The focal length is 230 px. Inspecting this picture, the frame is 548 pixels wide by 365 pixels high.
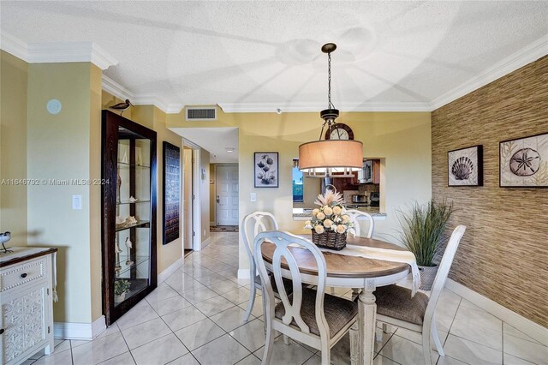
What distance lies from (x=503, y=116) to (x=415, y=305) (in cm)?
201

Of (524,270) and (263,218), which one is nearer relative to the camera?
(524,270)

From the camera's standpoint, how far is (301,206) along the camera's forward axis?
190 inches

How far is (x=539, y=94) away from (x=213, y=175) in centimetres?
691

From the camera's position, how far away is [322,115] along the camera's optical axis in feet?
6.31

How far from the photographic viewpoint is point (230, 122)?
10.8ft

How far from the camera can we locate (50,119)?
1.97m

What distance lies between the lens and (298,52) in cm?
199

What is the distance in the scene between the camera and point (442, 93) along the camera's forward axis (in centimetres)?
287

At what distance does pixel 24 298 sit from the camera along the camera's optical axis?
162 centimetres

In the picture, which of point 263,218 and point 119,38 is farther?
point 263,218

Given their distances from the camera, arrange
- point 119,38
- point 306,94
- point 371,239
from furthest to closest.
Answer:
1. point 306,94
2. point 371,239
3. point 119,38

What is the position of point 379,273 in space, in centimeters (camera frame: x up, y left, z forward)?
(-57, -66, 146)

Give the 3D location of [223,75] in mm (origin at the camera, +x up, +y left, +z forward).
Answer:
(1096, 524, 2414)

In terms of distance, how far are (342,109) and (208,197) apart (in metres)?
3.71

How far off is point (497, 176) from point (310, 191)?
3945 mm

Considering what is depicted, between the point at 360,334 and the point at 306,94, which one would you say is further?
the point at 306,94

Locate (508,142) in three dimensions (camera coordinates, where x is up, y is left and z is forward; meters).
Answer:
(0.37, -2.16, 2.17)

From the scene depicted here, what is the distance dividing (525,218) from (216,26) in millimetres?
3002

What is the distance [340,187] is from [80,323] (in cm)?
499

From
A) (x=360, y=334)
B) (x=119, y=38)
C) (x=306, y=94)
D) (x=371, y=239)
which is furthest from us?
(x=306, y=94)

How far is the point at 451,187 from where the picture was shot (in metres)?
2.87

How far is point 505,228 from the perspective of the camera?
224cm
